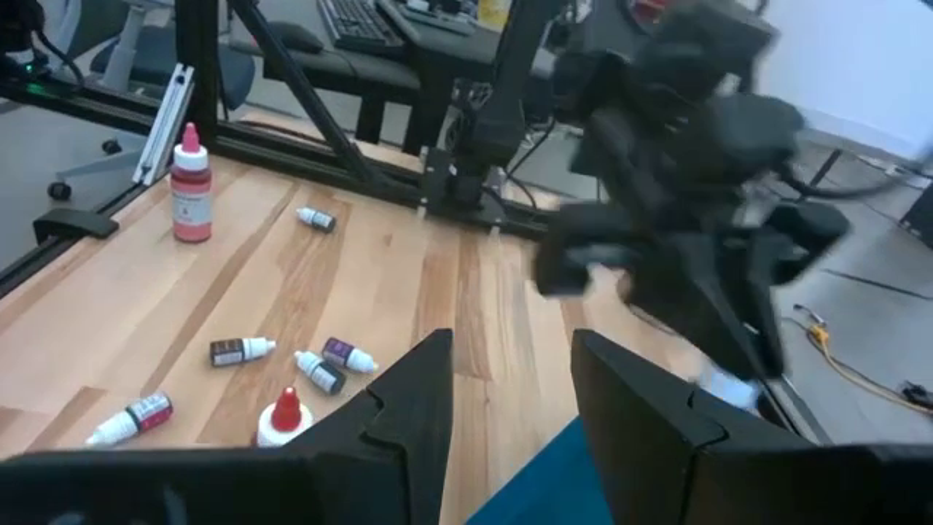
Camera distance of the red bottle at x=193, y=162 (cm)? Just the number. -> 43.5
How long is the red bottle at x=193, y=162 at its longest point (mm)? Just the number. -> 118
